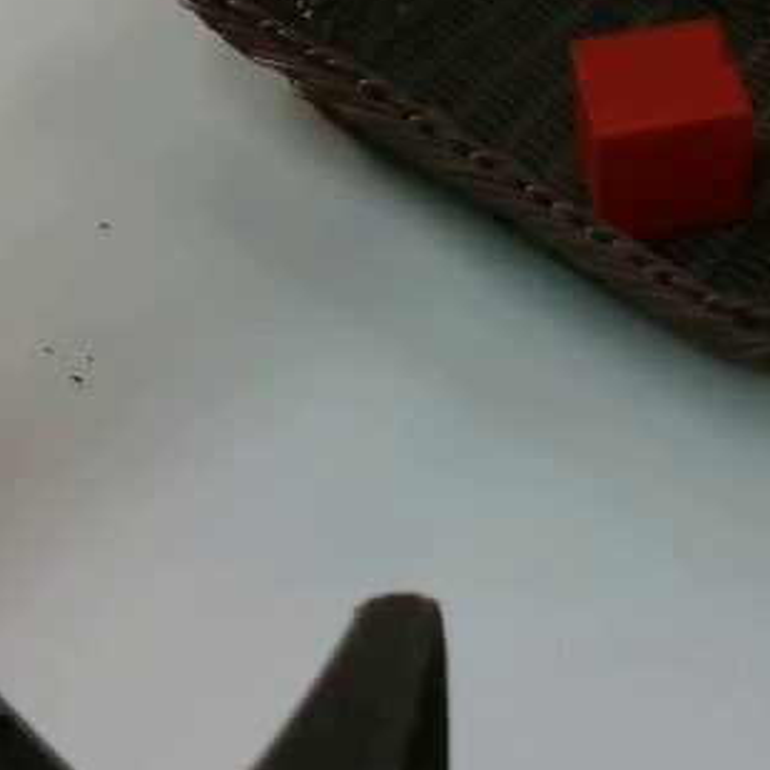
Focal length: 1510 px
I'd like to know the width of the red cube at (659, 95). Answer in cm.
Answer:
Somewhere near 5.5 centimetres.
